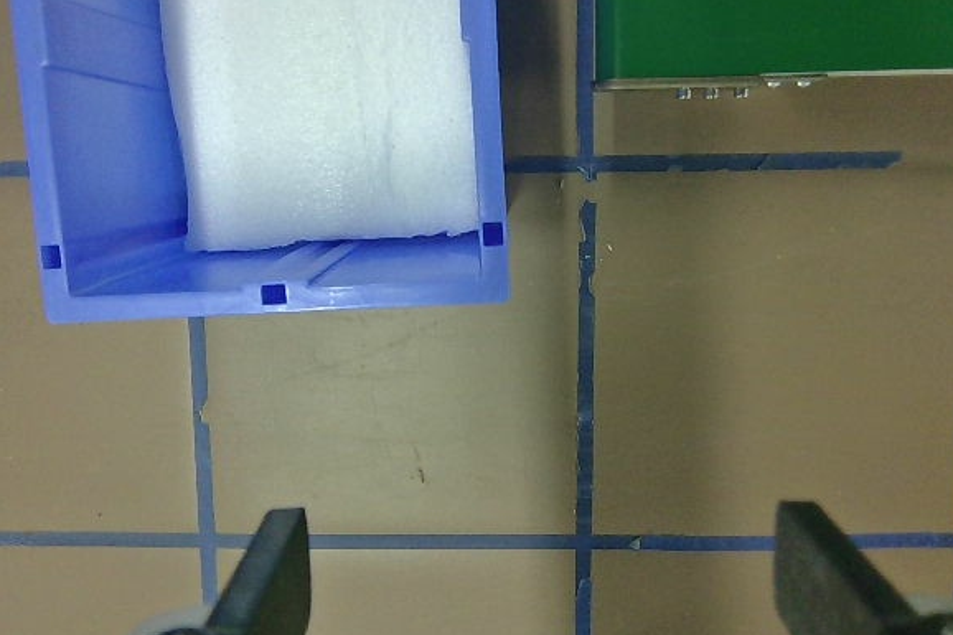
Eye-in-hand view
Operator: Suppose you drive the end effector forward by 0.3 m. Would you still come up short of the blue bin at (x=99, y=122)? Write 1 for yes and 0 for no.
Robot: 0
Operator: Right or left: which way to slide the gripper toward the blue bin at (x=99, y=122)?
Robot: Left, judging by the image.
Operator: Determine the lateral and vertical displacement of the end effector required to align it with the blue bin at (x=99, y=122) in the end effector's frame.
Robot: The gripper should go 0.189 m to the left and 0.093 m up.
